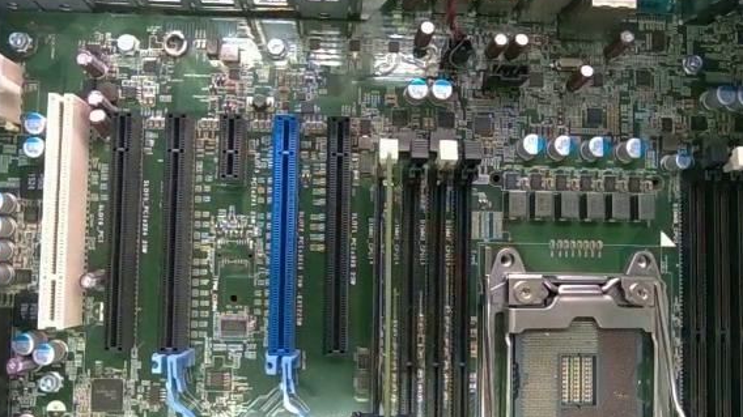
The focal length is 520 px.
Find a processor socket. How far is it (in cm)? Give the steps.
Location: (578, 377)
Opposite edges: (481, 377), (675, 382)
Span in the image = sqrt((675 - 481)^2 + (382 - 377)^2) = 194 px
Actual span ≈ 7.9 cm
Depth = focal length * actual span / span in the image = 520 * 7.9 / 194 = 21.2 cm
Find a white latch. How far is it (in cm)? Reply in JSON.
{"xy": [389, 150], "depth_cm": 18.8}
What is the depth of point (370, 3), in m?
0.210
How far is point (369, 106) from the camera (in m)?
0.208
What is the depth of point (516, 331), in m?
0.199
